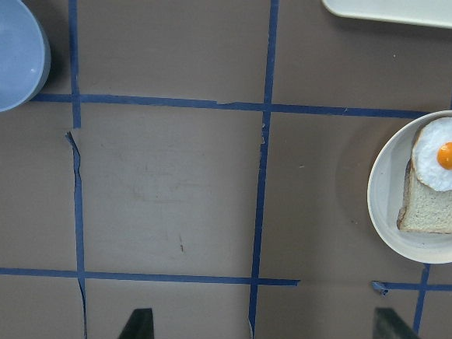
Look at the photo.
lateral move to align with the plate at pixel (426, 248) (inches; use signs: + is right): +10.0
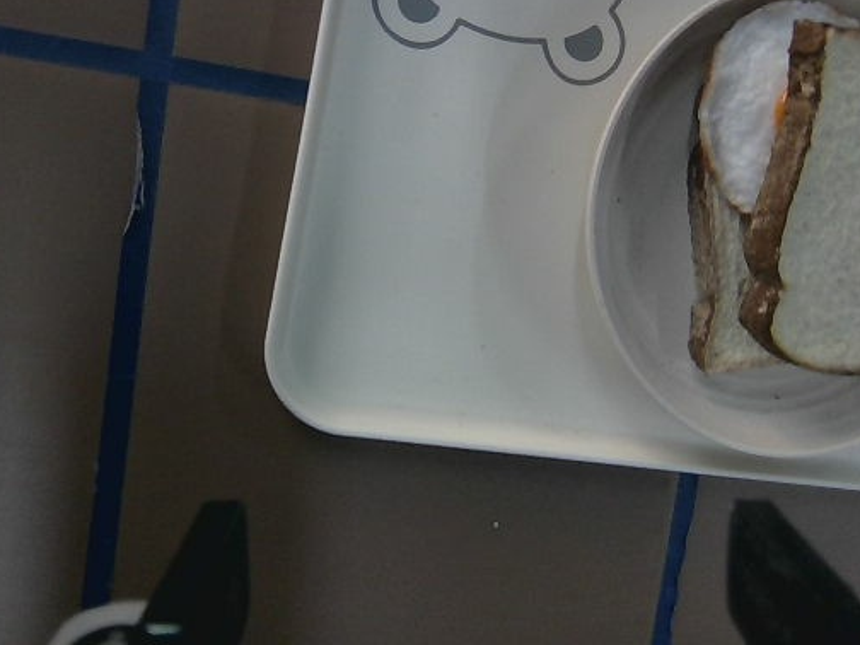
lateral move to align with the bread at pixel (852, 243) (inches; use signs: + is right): +5.8
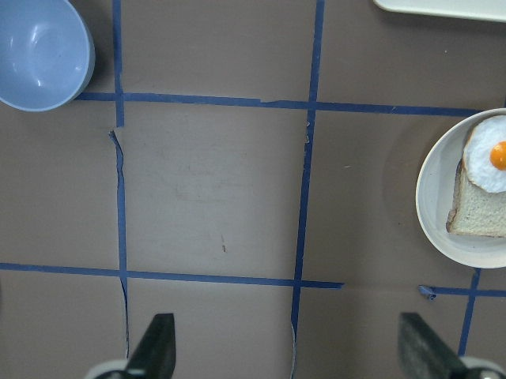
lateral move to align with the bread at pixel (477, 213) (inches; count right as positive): +10.5
